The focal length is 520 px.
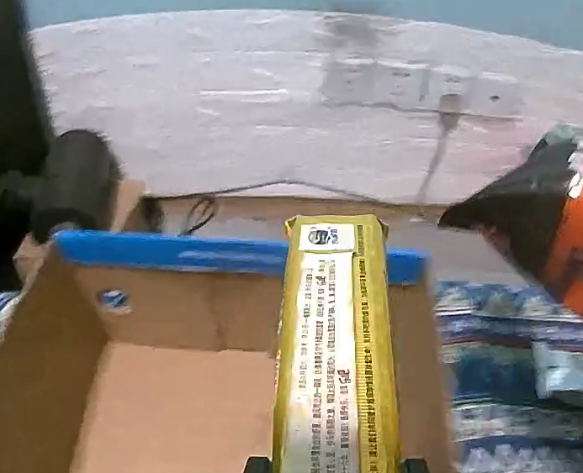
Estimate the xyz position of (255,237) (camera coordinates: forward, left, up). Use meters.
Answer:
(0.948, 0.066, -0.001)

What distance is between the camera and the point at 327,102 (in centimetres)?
82.8

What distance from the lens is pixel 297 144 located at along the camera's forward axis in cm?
88.9

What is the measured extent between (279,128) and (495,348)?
61.2 cm

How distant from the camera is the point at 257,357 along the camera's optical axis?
339 millimetres

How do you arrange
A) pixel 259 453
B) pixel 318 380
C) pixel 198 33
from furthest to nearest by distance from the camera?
pixel 198 33, pixel 259 453, pixel 318 380

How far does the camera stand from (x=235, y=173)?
92.9cm

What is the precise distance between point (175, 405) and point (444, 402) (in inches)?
7.11

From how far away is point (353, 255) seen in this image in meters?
0.145

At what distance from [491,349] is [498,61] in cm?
56.9

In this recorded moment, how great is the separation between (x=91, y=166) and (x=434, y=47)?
0.565m

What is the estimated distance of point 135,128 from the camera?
0.855 meters

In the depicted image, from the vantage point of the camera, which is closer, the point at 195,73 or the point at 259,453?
the point at 259,453

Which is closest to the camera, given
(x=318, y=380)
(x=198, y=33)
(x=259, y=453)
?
(x=318, y=380)

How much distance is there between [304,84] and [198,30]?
0.189 m

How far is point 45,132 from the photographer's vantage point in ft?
2.660

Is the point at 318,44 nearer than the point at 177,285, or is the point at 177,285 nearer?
the point at 177,285

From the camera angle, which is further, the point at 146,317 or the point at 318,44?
the point at 318,44

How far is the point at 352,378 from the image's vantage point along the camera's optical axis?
11.5 centimetres

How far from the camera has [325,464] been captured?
0.330 ft

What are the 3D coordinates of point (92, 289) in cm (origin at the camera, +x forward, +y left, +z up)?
(30.5, 12.4, -2.9)

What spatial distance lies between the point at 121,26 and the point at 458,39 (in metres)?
0.509

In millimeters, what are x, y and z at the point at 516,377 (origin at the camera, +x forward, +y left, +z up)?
(322, -156, -94)
